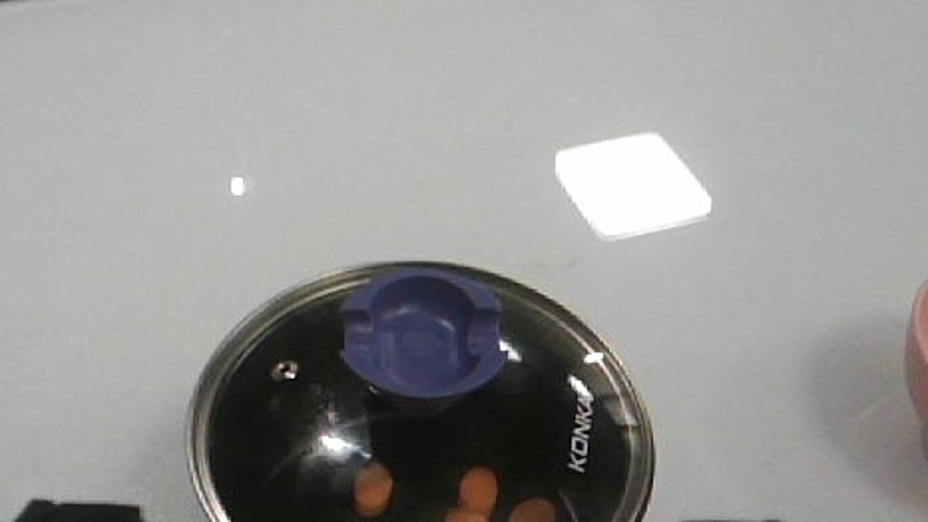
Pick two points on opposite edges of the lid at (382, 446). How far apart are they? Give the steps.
True size ≈ 17.0 cm
Endpoints: (190, 446), (652, 446)
Apparent size = 652 - 190 = 462 px
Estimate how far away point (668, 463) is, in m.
0.47
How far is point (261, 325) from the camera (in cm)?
39.6
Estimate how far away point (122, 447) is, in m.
0.47
